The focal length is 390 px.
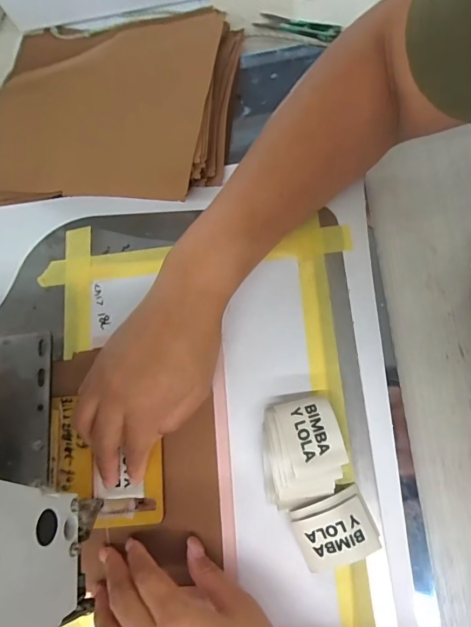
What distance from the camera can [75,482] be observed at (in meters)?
0.311

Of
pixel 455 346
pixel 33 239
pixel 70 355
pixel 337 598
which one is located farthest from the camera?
pixel 33 239

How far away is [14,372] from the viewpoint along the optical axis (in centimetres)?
33.8

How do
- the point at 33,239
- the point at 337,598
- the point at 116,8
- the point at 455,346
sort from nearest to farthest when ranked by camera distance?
1. the point at 337,598
2. the point at 455,346
3. the point at 33,239
4. the point at 116,8

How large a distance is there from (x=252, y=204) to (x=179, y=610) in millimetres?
263

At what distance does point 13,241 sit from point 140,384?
23.4 centimetres

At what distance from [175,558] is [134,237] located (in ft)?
0.910

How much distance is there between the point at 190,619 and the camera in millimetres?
216

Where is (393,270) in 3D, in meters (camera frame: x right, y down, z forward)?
(0.139, -0.036, 0.331)

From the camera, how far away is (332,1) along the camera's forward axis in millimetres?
435

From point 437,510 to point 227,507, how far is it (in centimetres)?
16.3

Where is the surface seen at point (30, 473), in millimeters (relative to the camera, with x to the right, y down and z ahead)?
(-159, 127, 305)

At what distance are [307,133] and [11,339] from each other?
29.0cm

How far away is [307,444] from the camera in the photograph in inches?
10.42

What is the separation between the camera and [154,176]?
0.364 meters

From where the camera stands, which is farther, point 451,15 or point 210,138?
point 210,138

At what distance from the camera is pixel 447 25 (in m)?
0.225

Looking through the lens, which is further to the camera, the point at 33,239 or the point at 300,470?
the point at 33,239

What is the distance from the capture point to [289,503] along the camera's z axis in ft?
0.880

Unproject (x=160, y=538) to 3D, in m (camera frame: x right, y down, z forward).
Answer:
(-0.059, 0.181, 0.296)

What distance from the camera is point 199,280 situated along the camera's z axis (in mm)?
269

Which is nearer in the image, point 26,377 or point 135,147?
point 26,377

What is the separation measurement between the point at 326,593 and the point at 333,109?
0.346 meters
